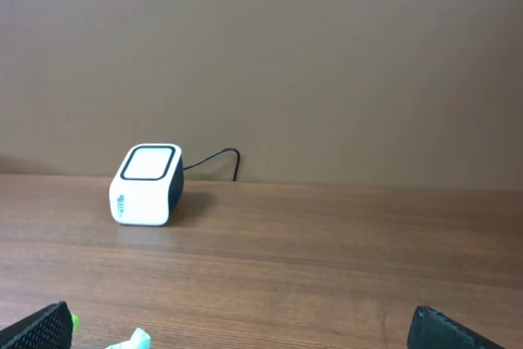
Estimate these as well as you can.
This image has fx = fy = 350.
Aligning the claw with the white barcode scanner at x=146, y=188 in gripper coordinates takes 13.4 cm left and 12.7 cm down.
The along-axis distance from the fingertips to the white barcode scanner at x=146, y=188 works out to 37.8 cm.
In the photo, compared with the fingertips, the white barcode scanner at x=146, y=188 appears higher.
